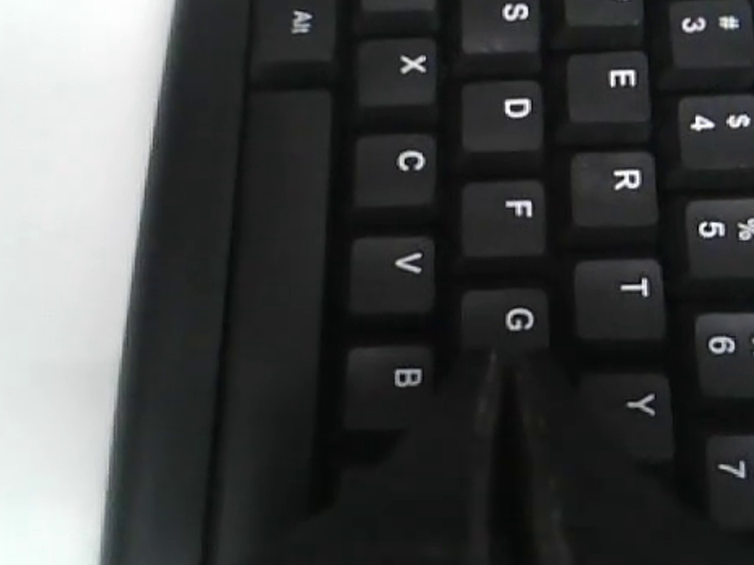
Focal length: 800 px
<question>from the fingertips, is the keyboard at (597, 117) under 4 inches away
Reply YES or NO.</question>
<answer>YES.</answer>
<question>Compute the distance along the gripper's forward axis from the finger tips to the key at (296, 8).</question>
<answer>5.6 centimeters.</answer>
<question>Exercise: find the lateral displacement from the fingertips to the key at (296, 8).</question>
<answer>Left by 3.8 centimeters.</answer>
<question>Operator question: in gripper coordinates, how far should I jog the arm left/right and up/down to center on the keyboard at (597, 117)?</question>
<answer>Right by 1.7 centimeters, up by 4.2 centimeters.</answer>
